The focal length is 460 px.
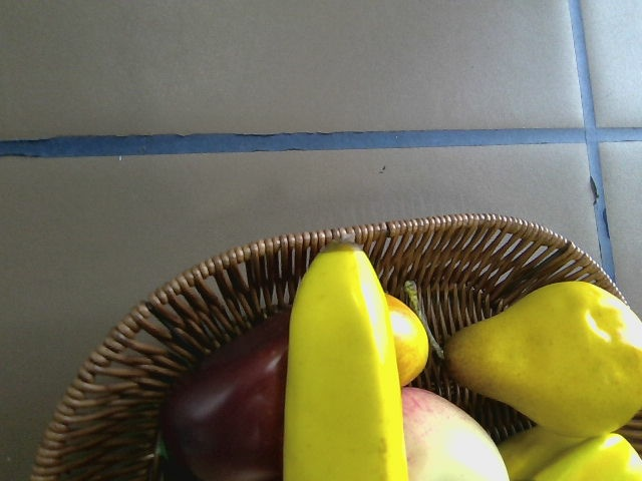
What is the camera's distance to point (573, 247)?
24.5cm

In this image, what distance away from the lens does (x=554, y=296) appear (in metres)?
0.23

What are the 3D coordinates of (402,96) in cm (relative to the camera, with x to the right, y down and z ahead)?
(4.7, -8.4, 27.3)

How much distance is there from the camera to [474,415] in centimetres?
25.9

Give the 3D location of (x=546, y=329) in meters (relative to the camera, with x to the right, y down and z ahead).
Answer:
(0.105, 0.042, 0.217)

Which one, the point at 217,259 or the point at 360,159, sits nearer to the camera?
the point at 217,259

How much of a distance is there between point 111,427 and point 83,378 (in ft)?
0.11

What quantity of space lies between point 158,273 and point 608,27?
34.5cm

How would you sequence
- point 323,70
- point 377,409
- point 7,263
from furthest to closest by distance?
point 323,70 > point 7,263 > point 377,409

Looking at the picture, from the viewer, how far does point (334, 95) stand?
260mm

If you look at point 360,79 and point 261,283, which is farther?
point 360,79

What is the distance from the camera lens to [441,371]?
0.25m

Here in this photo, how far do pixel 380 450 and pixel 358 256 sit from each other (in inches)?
2.55

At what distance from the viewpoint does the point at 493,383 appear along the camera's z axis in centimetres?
22.8

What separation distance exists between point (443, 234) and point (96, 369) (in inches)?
6.44

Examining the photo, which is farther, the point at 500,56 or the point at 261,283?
the point at 500,56

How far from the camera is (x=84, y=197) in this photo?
0.715 ft

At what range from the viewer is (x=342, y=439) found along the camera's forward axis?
144 mm

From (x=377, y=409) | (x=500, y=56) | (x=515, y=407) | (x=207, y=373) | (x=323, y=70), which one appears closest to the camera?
(x=377, y=409)

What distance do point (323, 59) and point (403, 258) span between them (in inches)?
4.74

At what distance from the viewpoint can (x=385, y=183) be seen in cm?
26.6

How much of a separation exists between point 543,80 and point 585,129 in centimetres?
4.6

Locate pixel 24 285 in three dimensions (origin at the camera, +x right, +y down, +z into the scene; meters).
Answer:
(-0.134, 0.021, 0.208)
